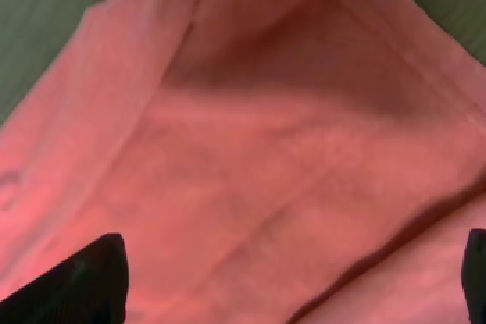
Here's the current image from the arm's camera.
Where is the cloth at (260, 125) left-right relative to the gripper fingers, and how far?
1.3 cm left

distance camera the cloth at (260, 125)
18.4 cm

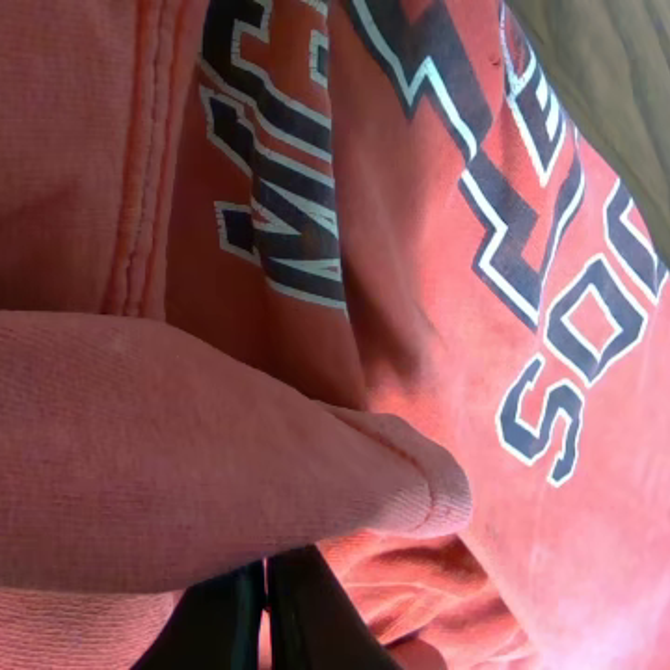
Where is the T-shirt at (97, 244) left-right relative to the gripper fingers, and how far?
2.4 cm left

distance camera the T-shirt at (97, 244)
9.1 cm

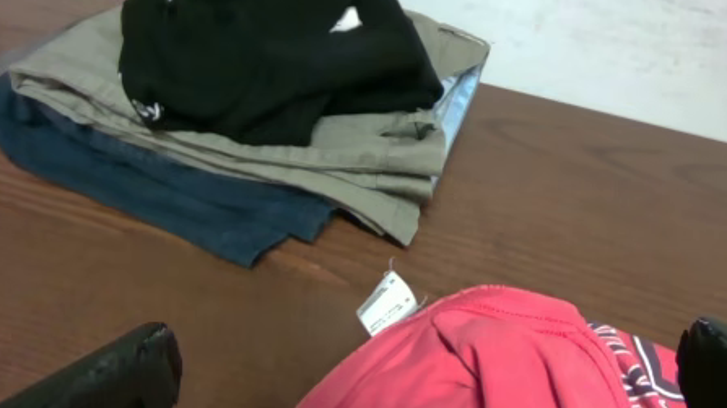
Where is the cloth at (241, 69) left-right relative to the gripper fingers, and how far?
11.9 cm left

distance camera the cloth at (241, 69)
32.9 cm

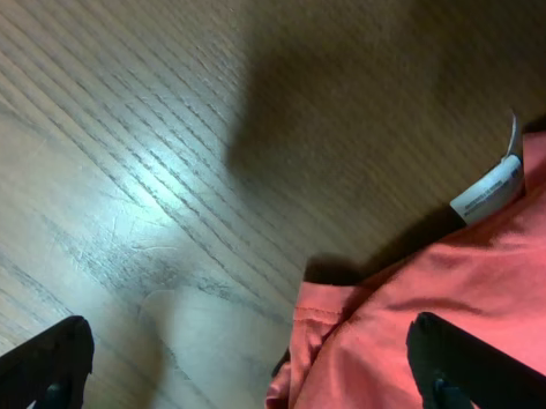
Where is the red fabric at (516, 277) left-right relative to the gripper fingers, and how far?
11.4 cm right

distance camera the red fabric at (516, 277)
15.8 cm

